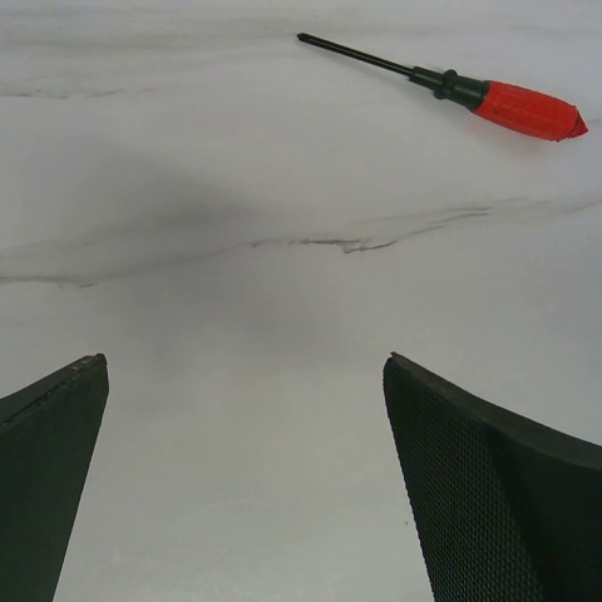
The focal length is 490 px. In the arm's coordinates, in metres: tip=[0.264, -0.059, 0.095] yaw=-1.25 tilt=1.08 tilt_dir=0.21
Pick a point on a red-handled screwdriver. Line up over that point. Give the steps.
Red-handled screwdriver: pixel (527, 112)
Where the gripper would land: (193, 374)
Error right in the image ≈ 0.184 m
Error up in the image ≈ 0.148 m
Image right, in the arm's axes = (cos(yaw), sin(yaw)) = (cos(-1.25), sin(-1.25)) = (0.315, -0.949)
Image up, in the arm's axes = (-sin(yaw), cos(yaw)) = (0.949, 0.315)
Move = error right * image right + error up * image up = 0.184 * (0.315, -0.949) + 0.148 * (0.949, 0.315) = (0.198, -0.128) m
New position = tip + move = (0.264, -0.059) + (0.198, -0.128) = (0.462, -0.187) m
Length of the move = sqrt(0.198^2 + (-0.128)^2) = 0.236 m
Lined up already (within 0.02 m)? 0.236 >= 0.02, so no
